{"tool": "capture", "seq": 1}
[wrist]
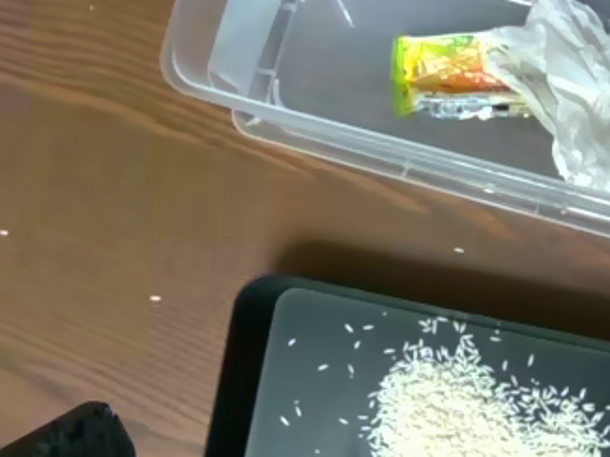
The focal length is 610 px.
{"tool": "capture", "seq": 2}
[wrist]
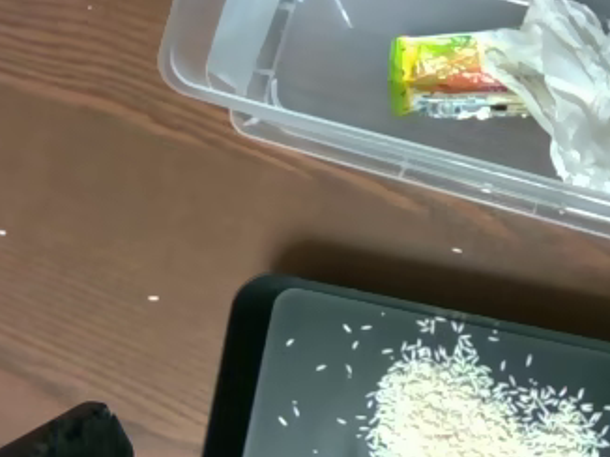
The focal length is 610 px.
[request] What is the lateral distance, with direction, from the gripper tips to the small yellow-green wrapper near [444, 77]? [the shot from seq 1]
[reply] Maybe 30 millimetres to the right.
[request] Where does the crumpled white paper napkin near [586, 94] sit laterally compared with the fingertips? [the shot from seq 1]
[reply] Just about 100 millimetres to the right.
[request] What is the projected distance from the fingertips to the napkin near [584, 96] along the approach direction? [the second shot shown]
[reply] Roughly 244 millimetres.
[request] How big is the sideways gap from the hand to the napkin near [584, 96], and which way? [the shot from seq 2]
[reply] Estimate: 101 millimetres to the right.
